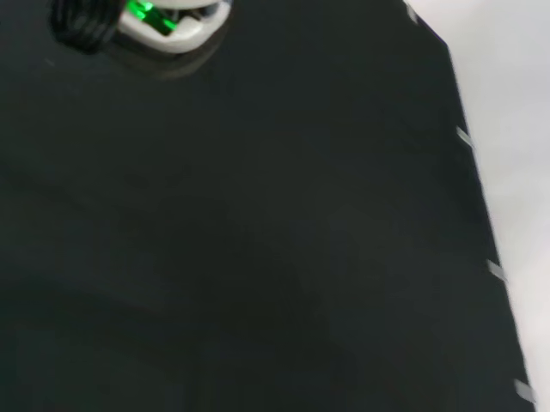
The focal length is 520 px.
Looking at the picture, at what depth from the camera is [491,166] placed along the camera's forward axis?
0.87m

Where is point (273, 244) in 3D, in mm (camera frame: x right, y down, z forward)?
(-3, 33, 460)

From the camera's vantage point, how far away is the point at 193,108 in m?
0.46

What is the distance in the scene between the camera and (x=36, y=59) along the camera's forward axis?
0.37m

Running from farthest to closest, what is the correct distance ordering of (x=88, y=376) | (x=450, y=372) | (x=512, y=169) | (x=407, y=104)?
(x=512, y=169) > (x=407, y=104) > (x=450, y=372) > (x=88, y=376)

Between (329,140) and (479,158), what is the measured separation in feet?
1.33

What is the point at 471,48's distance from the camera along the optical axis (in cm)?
100.6

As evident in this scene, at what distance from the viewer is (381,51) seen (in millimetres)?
800

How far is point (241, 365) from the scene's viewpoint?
383 millimetres

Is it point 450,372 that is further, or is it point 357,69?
point 357,69

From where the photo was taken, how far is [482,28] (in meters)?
1.01

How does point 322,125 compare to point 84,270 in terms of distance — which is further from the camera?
point 322,125

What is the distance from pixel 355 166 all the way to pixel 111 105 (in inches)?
11.89

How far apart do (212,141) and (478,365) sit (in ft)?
1.33

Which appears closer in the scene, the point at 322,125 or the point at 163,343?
the point at 163,343

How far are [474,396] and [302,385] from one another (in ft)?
0.86

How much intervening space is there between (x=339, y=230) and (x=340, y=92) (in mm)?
210

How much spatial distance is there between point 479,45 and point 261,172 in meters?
0.70

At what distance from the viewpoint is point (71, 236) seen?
0.34m

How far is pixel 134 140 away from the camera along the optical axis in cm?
40.2

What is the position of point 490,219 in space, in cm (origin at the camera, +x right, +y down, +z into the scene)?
(33.0, 1.9, 82.0)

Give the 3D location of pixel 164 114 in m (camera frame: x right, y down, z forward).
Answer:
(-0.093, -0.076, 0.435)

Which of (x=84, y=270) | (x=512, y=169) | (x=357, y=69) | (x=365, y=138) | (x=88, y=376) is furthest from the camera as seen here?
(x=512, y=169)
